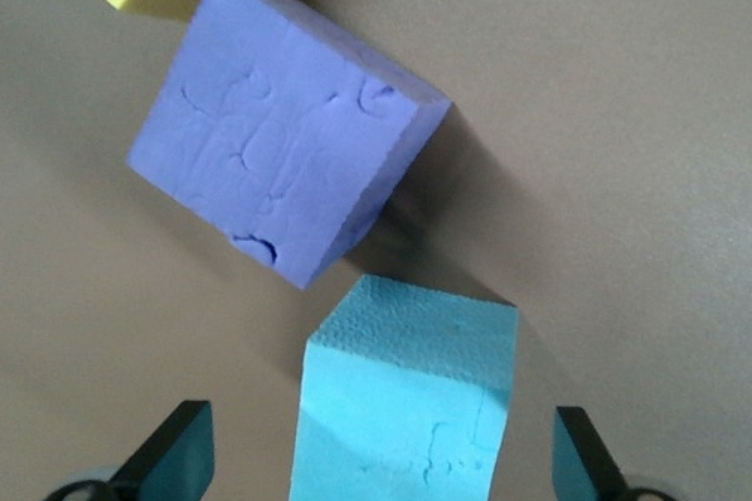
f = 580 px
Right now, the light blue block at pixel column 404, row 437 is 6 mm from the gripper tips.
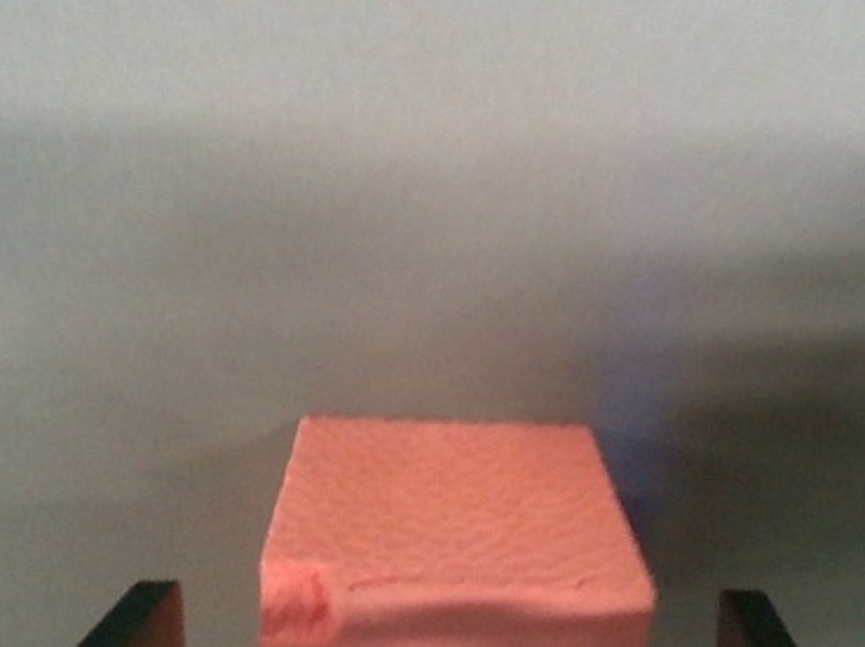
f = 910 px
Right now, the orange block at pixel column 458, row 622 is 36 mm from the gripper tips.
